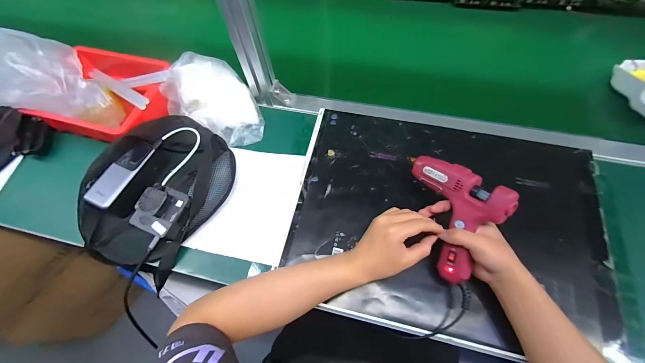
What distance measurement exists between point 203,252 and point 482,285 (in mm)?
434

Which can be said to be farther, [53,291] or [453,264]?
[53,291]

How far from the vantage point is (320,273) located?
377mm

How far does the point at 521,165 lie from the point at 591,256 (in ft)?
0.55

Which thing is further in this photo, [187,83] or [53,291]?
[53,291]

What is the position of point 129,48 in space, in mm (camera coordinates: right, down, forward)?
(-881, -608, 1240)

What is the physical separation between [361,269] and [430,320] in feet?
0.43

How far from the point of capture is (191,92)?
52.0cm

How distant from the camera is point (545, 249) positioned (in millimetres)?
439

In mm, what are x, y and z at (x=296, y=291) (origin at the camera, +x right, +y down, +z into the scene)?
(-35, 152, 375)

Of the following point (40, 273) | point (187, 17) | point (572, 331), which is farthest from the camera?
point (187, 17)

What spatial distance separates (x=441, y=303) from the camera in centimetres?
39.5

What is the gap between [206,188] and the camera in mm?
481

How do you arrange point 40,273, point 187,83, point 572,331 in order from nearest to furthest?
point 572,331, point 187,83, point 40,273

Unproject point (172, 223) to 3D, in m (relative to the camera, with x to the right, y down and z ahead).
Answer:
(-0.242, 0.068, 0.437)

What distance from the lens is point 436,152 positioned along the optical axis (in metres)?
0.51

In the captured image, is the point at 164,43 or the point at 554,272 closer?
the point at 554,272

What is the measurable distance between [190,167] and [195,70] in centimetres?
17.9

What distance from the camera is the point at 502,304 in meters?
0.37

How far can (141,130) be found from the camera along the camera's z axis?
0.49 meters

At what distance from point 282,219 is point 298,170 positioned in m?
0.09

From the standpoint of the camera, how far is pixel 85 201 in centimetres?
45.7

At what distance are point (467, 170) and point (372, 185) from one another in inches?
6.20
